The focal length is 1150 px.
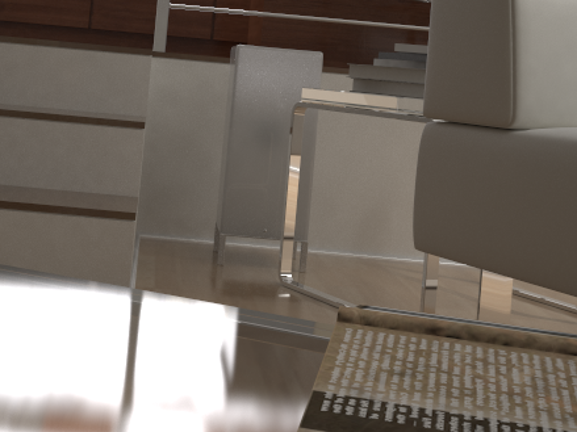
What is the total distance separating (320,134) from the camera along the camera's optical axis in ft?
9.34

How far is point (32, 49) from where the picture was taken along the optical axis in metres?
2.50

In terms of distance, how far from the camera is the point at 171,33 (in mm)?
5692

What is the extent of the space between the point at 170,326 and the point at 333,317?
138 centimetres

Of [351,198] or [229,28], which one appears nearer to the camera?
[351,198]

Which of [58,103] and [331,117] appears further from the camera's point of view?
[331,117]

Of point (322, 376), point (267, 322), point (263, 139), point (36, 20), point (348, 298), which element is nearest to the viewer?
point (322, 376)

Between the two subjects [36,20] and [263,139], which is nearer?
[263,139]

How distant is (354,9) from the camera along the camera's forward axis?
4.10m

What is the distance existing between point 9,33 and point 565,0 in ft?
14.7

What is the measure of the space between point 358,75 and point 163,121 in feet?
2.27

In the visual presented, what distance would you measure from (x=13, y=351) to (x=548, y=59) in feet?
3.48

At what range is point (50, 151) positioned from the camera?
2286 millimetres

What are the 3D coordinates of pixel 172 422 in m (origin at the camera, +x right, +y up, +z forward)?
(-0.05, -0.09, 0.56)

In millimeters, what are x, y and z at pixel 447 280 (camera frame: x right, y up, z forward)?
(348, -135, 2673)

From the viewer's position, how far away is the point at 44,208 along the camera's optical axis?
2.05 meters

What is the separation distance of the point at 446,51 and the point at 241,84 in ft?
3.06

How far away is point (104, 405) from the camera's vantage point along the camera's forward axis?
0.57 m

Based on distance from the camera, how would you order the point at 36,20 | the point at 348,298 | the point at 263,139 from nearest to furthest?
1. the point at 348,298
2. the point at 263,139
3. the point at 36,20

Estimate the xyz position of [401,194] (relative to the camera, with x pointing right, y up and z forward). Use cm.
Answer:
(27, 6, 289)

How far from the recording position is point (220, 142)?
2822mm

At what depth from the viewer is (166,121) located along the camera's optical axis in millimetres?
2801

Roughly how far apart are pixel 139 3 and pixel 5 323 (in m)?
5.10
